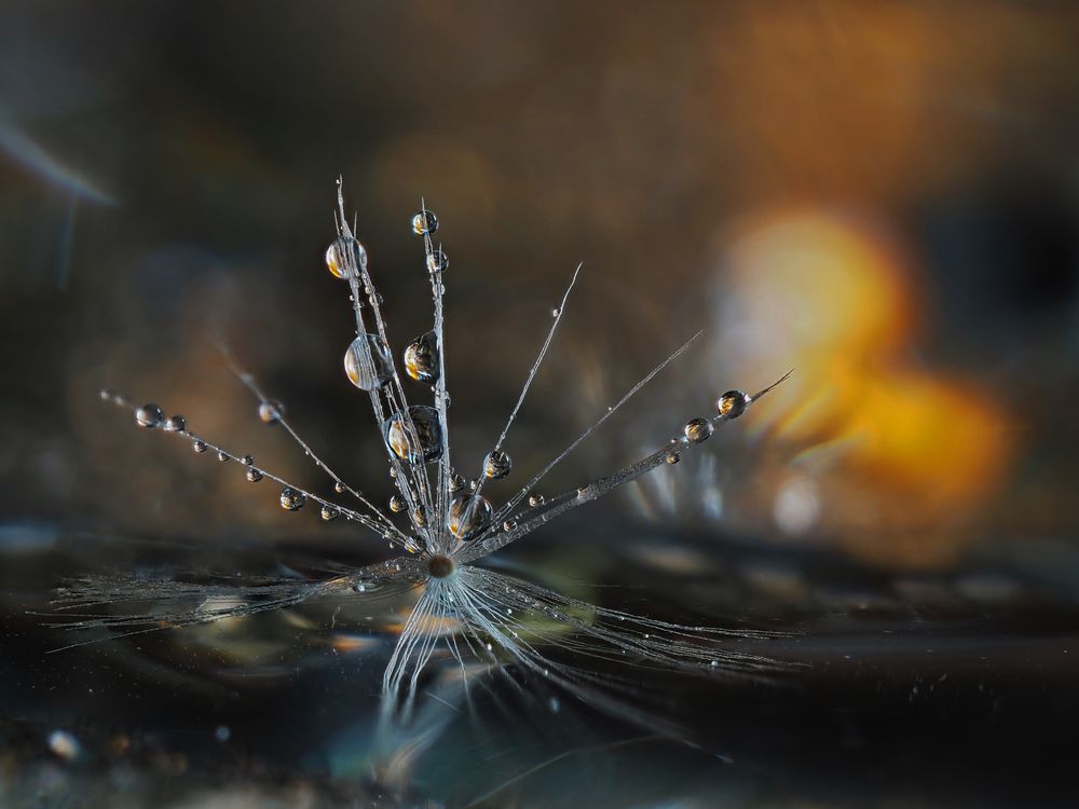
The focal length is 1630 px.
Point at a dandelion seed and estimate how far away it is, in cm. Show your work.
Pixel: (445, 523)
Edges: (105, 399), (763, 636)
Size in the image = sqrt((763 - 105)**2 + (636 - 399)**2) = 699 px
True size ~ 1.2 cm
Depth = focal length * true size / size in the image = 1630 * 1.2 / 699 = 2.8 cm
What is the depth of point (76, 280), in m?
0.036
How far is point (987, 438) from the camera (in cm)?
3.7
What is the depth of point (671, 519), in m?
0.036
